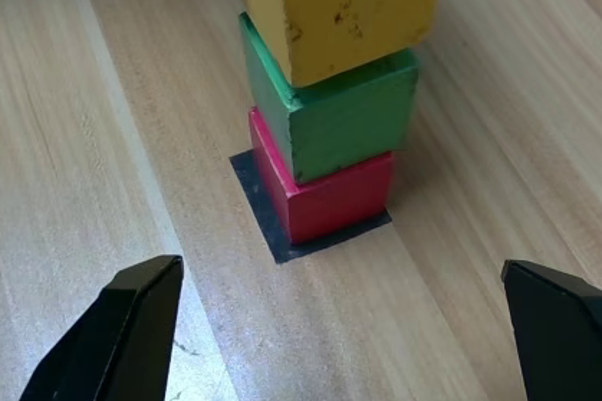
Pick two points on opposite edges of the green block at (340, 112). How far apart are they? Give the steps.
Physical size ~ 5.1 cm
Edge pixels: (253, 93), (406, 127)
Size in the image = sqrt((406 - 253)**2 + (127 - 93)**2) = 157 px
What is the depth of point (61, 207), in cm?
23.0
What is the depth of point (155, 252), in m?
0.220
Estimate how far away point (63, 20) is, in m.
0.276
